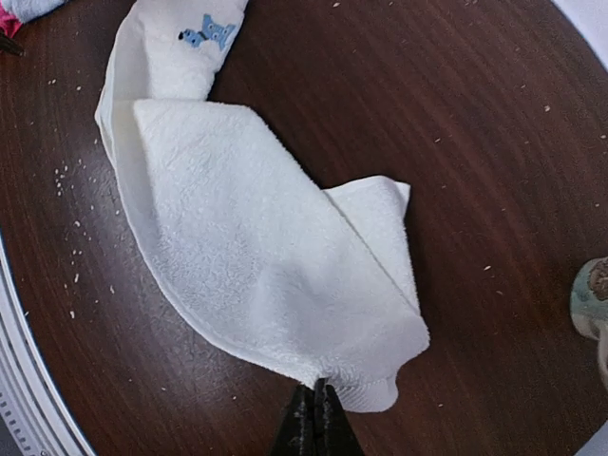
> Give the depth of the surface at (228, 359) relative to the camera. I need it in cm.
21.6
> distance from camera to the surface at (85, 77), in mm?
249
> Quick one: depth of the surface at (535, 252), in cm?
22.2
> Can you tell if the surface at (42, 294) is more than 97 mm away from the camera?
Yes.
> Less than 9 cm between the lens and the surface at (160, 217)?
No.
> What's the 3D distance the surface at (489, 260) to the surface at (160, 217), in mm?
248
